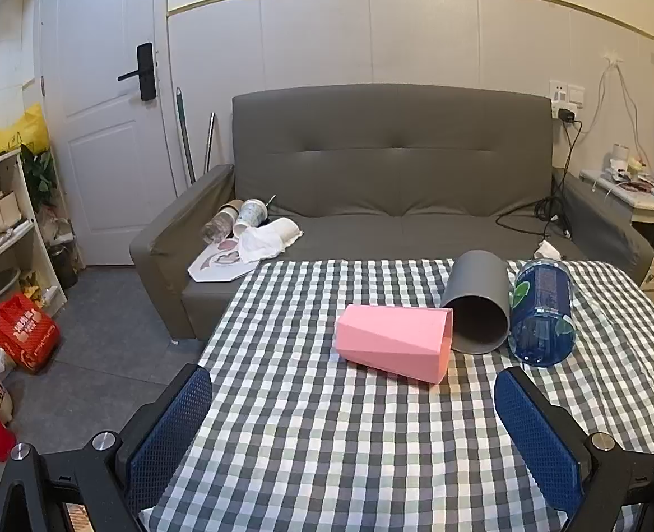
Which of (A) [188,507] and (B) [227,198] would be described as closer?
(A) [188,507]

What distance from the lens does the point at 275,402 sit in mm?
278

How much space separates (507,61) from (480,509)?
132.9cm

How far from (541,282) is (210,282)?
772 mm

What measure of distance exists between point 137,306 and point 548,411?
4.932 feet

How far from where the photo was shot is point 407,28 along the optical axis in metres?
0.977

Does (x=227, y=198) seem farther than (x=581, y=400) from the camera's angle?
Yes

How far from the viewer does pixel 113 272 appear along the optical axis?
5.195 ft

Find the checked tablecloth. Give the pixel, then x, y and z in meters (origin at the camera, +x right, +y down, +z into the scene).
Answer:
(354, 447), at (0.019, 0.136, 0.233)

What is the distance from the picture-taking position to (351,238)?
3.285 feet

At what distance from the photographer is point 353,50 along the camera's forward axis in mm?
1043

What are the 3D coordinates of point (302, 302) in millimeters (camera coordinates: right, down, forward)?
(-29, 43, 407)

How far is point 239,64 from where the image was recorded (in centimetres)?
110.3

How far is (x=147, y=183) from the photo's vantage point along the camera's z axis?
54.36 inches

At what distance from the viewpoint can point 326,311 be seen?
0.384m

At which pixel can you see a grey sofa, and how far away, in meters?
[393, 178], 1.106 meters

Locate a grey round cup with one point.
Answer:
(477, 301)

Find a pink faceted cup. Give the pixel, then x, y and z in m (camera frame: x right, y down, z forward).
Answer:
(393, 342), at (0.053, 0.061, 0.268)

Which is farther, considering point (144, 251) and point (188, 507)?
point (144, 251)

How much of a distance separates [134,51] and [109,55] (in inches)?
6.26

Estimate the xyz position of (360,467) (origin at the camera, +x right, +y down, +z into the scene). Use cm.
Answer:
(2.2, 14.4, 21.7)
